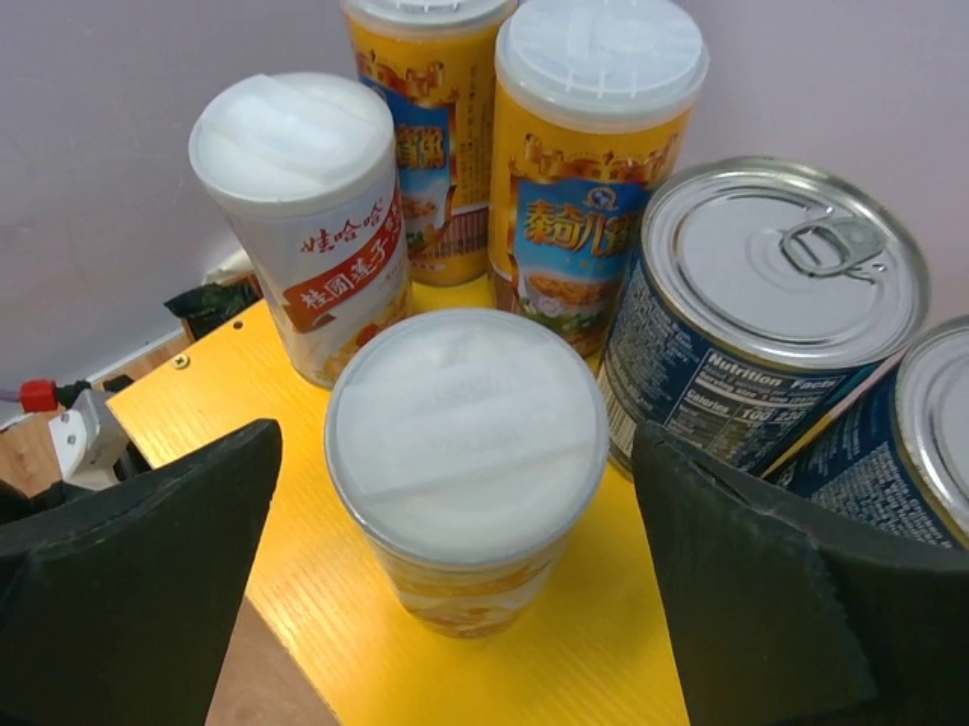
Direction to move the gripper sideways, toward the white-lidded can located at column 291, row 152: left.
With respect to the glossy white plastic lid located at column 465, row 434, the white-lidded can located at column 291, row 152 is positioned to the left in the frame.
